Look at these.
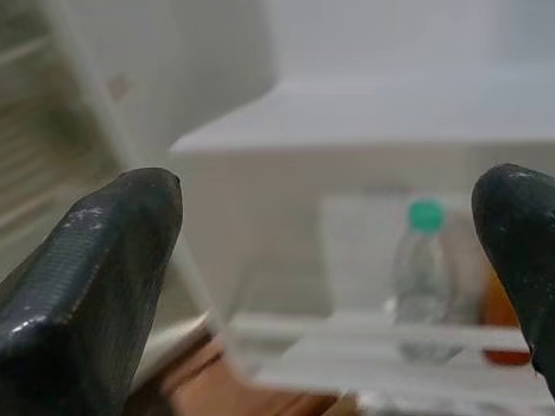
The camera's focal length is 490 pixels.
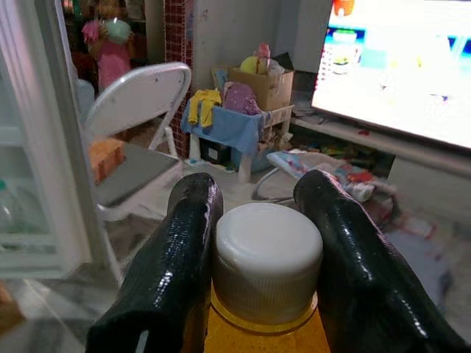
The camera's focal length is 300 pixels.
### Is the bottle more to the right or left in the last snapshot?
left

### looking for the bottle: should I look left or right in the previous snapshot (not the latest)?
right

